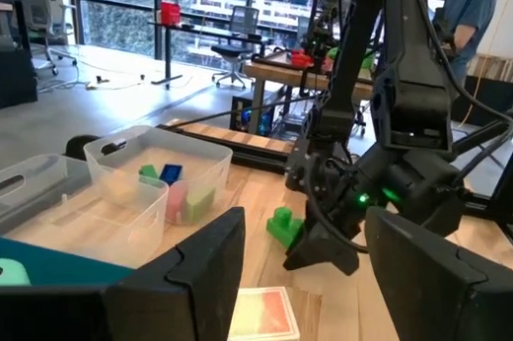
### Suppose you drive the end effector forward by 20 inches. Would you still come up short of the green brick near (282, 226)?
no

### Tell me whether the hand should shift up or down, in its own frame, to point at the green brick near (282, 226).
down

